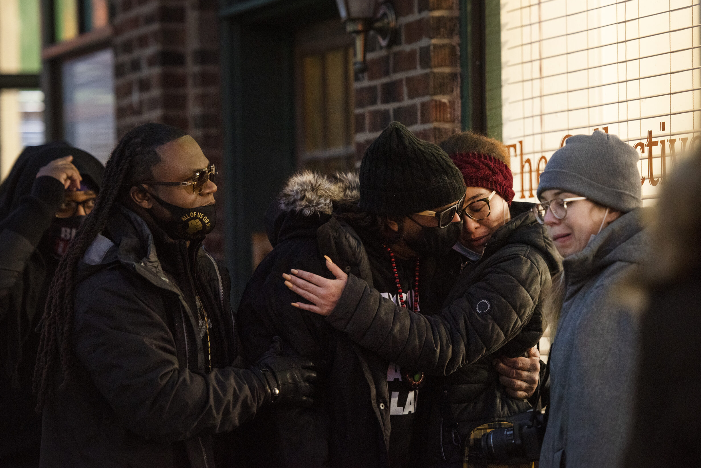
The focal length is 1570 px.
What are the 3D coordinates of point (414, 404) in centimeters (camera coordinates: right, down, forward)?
(21, 56, 519)

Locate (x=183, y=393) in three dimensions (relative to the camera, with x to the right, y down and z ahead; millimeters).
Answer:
(-453, 434, 4269)

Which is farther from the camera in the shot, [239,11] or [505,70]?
[239,11]

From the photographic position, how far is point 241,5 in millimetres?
9605

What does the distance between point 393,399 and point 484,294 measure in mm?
491

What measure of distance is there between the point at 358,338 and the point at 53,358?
0.91 metres

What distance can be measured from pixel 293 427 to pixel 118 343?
2.69ft

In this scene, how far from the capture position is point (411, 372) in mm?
5068

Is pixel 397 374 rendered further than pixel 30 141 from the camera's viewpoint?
No

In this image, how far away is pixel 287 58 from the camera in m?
10.1

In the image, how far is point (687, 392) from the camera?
2465 mm

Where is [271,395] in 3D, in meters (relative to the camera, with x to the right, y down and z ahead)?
(-0.23, 0.47, 4.61)

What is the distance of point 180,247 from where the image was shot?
4.87 m

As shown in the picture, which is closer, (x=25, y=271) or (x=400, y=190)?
(x=400, y=190)

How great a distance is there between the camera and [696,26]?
216 inches

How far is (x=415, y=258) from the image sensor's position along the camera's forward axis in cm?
535

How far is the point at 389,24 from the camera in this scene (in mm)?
7413

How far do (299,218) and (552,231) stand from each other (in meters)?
1.08

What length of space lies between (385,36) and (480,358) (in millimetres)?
2740

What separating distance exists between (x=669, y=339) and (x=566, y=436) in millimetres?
1505

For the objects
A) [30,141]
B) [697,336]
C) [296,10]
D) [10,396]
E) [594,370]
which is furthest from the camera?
[30,141]

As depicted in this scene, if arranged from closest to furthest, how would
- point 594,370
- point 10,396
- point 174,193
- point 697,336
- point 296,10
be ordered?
1. point 697,336
2. point 594,370
3. point 174,193
4. point 10,396
5. point 296,10

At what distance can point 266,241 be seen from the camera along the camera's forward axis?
9858 mm
